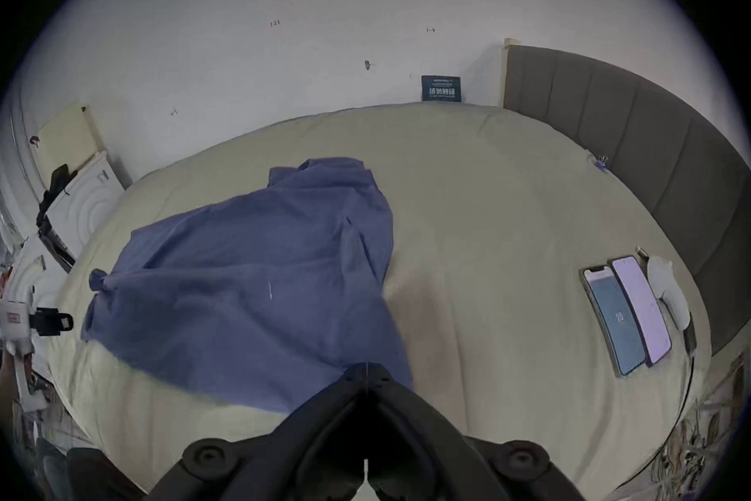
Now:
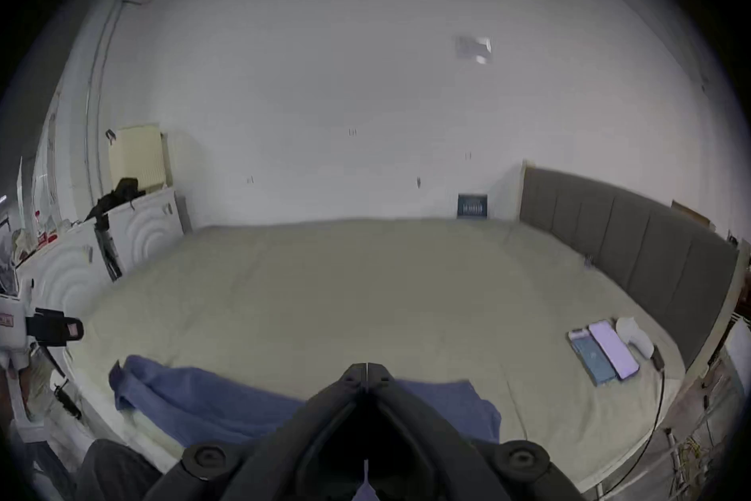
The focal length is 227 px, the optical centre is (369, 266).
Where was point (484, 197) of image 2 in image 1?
[456, 79]
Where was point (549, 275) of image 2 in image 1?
[549, 172]
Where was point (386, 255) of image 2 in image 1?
[308, 154]
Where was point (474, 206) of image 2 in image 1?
[443, 89]
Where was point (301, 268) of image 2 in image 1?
[202, 196]
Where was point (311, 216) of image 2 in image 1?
[245, 130]
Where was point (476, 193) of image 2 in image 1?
[445, 75]
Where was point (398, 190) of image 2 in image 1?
[342, 78]
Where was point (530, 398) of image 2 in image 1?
[505, 416]
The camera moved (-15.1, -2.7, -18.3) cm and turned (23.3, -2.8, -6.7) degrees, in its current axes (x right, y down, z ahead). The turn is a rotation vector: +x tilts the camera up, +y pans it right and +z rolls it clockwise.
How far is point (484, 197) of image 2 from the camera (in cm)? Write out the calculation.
Match in image 1: (456, 79)
Lens distortion: too large to triangulate
Depth ≈ 113.4 cm
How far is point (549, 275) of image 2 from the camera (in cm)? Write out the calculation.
Match in image 1: (549, 172)
Lens distortion: too large to triangulate
Depth ≈ 52.8 cm
